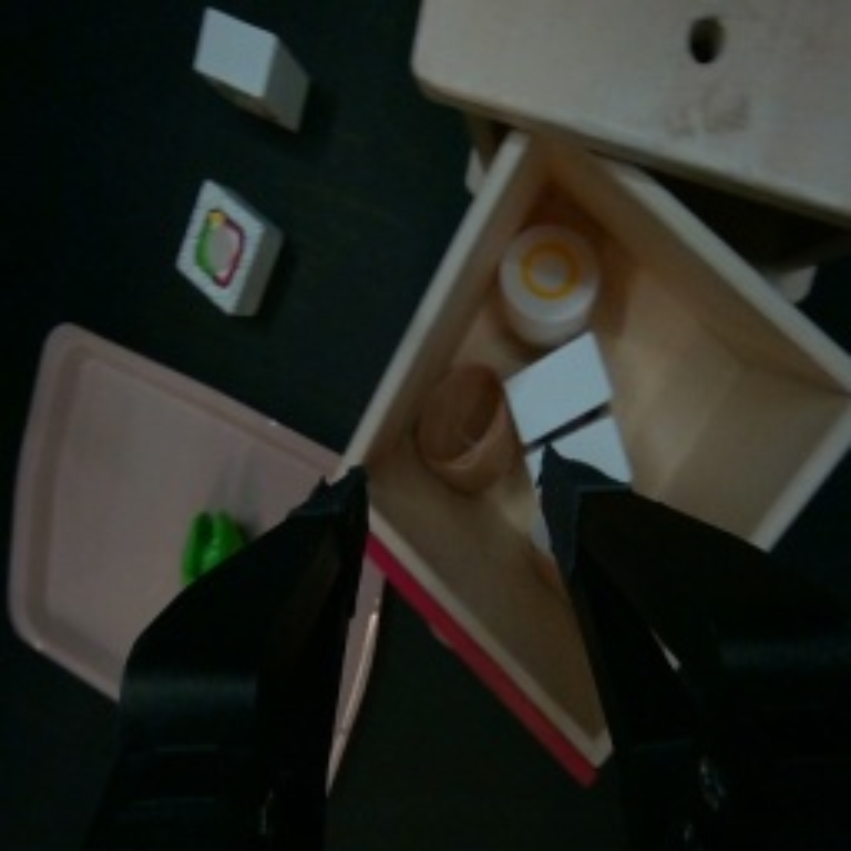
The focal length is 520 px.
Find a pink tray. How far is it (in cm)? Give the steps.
Pixel: (121, 450)
Opposite edges: (62, 664), (200, 388)
Size in the image = sqrt((200 - 62)^2 + (664 - 388)^2) = 309 px
True size ≈ 17.0 cm
Distance from the camera = focal length * true size / size in the image = 520 * 17.0 / 309 = 28.6 cm
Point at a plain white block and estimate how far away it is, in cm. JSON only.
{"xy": [573, 380], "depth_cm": 20.7}
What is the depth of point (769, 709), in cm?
7.0
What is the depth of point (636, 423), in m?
0.239
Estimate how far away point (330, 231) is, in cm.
27.1
